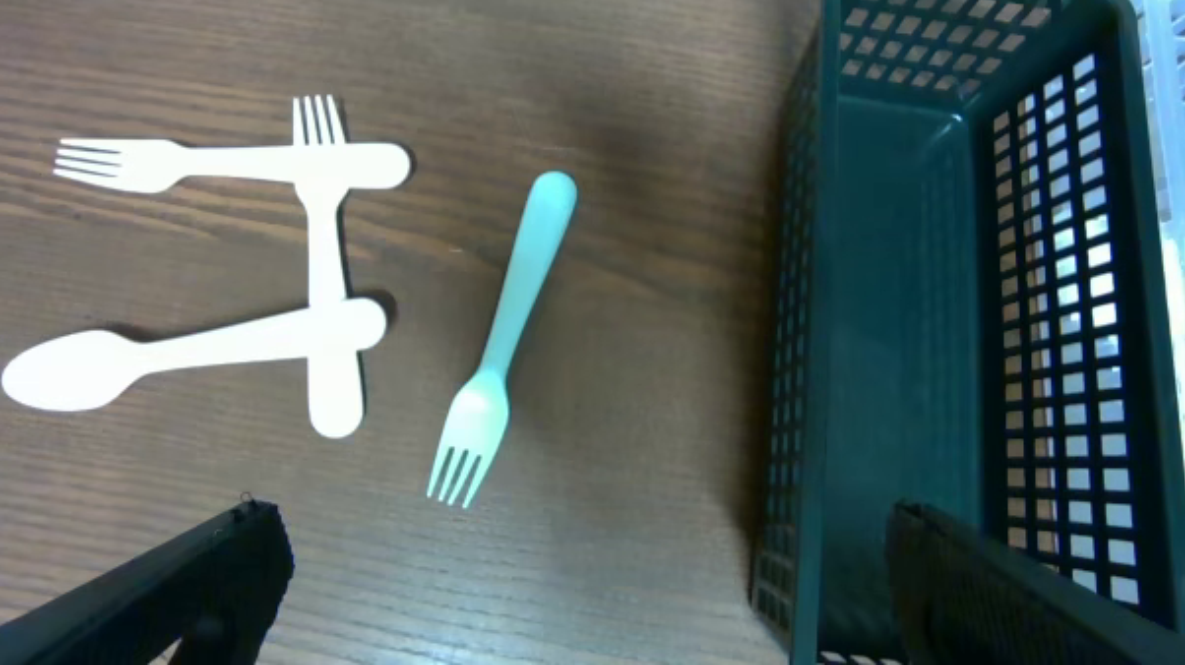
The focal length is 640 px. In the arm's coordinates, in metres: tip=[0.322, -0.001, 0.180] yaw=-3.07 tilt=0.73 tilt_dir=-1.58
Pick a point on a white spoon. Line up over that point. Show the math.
White spoon: pixel (73, 370)
Spot straight below the gripper: (543, 508)
Error right in the image ≈ -0.203 m
Error up in the image ≈ 0.054 m
Image right, in the arm's axes = (cos(yaw), sin(yaw)) = (cos(-3.07), sin(-3.07)) = (-0.997, -0.072)
Image up, in the arm's axes = (-sin(yaw), cos(yaw)) = (0.072, -0.997)
Move = error right × image right + error up × image up = -0.203 × (-0.997, -0.072) + 0.054 × (0.072, -0.997) = (0.206, -0.039) m
Goal = tip + move = (0.322, -0.001) + (0.206, -0.039) = (0.528, -0.040) m
Length of the move = √(0.206² + (-0.039)²) = 0.210 m
Already lined up (within 0.02 m)? 0.210 ≥ 0.02, so no
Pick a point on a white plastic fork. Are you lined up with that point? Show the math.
White plastic fork: pixel (123, 164)
Spot straight below the gripper: (543, 508)
Error right in the image ≈ -0.204 m
Error up in the image ≈ 0.154 m
Image right, in the arm's axes = (cos(yaw), sin(yaw)) = (cos(-3.07), sin(-3.07)) = (-0.997, -0.072)
Image up, in the arm's axes = (-sin(yaw), cos(yaw)) = (0.072, -0.997)
Move = error right × image right + error up × image up = -0.204 × (-0.997, -0.072) + 0.154 × (0.072, -0.997) = (0.214, -0.139) m
Goal = tip + move = (0.322, -0.001) + (0.214, -0.139) = (0.536, -0.140) m
Length of the move = √(0.214² + (-0.139)²) = 0.255 m
Lined up (within 0.02 m)? 0.255 ≥ 0.02, so no
